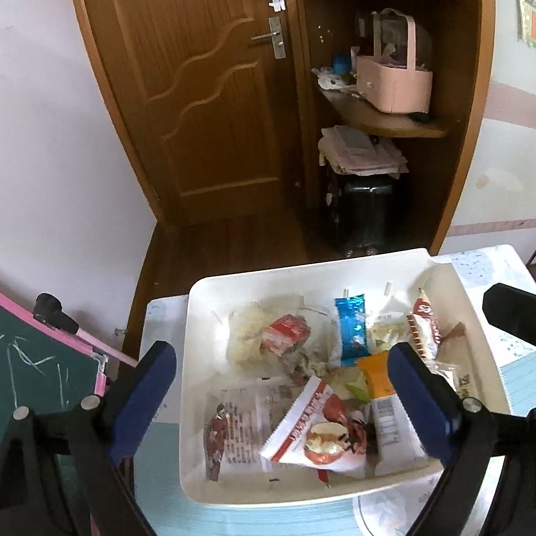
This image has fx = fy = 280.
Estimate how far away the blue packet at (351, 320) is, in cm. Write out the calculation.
Physical span ≈ 7.3 cm
Opposite edges: (349, 297), (355, 362)
Span in the image = sqrt((355 - 349)^2 + (362 - 297)^2) = 65 px
Distance = focal length * physical span / span in the image = 280 * 7.3 / 65 = 31.4 cm
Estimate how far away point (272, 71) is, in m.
0.956
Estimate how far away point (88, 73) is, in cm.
75.8
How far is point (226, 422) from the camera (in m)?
0.237
